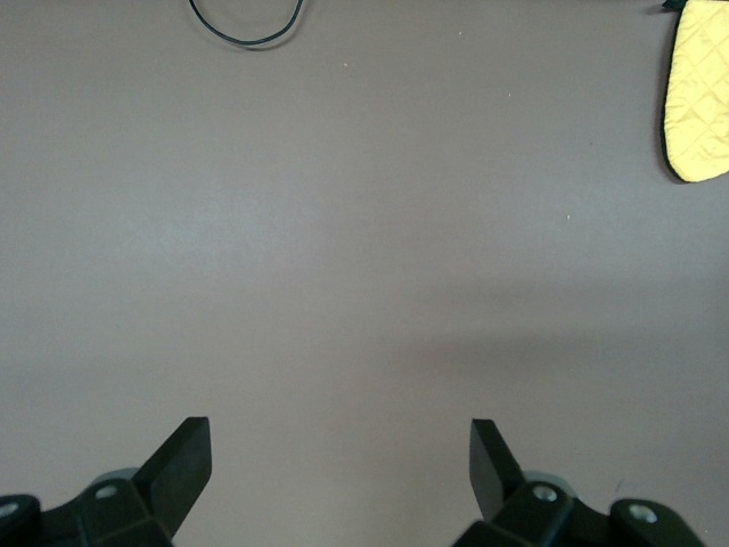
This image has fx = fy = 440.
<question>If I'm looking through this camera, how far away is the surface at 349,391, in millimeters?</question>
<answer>~596 mm.</answer>
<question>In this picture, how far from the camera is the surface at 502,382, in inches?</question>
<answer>~23.5 in.</answer>
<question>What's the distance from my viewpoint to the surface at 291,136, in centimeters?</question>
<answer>~58.0 cm.</answer>
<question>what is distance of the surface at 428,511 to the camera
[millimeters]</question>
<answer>~605 mm.</answer>
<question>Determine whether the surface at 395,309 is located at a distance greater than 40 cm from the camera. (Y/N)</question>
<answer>Y.</answer>
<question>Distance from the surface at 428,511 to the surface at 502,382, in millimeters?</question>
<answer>~206 mm.</answer>
